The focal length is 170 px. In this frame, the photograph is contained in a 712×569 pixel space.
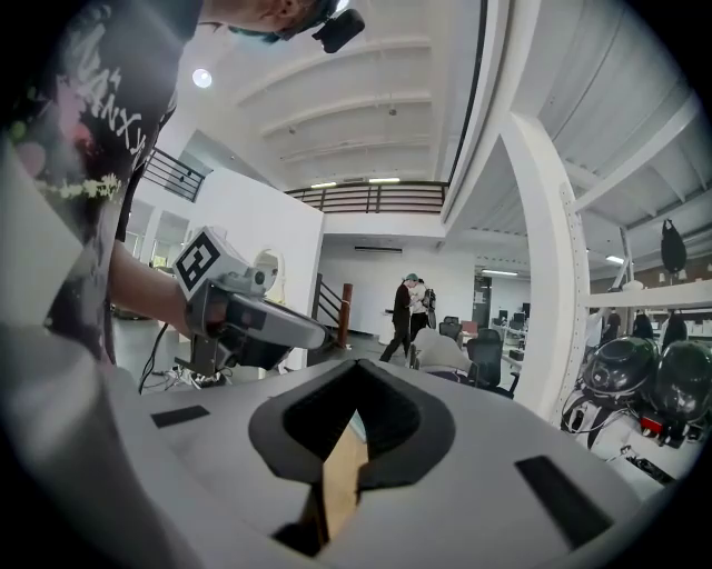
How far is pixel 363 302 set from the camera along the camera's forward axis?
177.54 inches

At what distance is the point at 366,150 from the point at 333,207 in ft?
10.965

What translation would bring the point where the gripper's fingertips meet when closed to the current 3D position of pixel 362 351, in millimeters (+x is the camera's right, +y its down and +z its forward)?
(85, 1363, 3062)

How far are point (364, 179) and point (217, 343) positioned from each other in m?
7.903

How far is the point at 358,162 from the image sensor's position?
587.3 cm

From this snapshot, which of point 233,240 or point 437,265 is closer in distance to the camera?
point 233,240

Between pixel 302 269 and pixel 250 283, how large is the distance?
6.152ft

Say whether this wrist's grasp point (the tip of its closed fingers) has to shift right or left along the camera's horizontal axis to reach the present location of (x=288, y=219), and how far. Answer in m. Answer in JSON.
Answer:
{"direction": "left", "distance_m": 0.942}

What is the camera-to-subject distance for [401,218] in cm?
326.4

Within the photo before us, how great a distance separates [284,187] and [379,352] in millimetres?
7741

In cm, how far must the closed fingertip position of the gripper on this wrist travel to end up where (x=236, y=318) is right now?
12.0

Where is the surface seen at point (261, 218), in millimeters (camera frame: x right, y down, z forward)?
(-1459, -942, 2259)

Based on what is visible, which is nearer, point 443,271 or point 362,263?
point 443,271

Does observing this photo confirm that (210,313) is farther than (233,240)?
No

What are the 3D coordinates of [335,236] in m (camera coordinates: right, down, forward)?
(-0.528, -1.029, 3.798)

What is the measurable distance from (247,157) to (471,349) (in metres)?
8.218

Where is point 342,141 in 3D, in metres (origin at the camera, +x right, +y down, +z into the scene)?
(-0.564, -4.872, 4.886)

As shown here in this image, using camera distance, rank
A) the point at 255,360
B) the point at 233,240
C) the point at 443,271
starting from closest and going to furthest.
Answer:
the point at 255,360 < the point at 233,240 < the point at 443,271

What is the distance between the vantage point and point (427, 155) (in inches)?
190.78

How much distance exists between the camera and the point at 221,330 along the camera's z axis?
0.148 meters

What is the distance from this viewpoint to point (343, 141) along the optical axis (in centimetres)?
488.1

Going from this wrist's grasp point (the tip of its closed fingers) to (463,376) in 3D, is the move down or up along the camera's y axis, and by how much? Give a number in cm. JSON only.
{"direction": "down", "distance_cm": 72.8}

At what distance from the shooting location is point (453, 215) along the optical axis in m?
2.396

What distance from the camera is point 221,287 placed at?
5.65 inches

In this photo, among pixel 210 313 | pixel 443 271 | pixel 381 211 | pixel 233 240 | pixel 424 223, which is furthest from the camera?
pixel 443 271

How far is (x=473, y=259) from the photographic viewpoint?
3876 millimetres

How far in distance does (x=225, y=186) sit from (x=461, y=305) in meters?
6.152
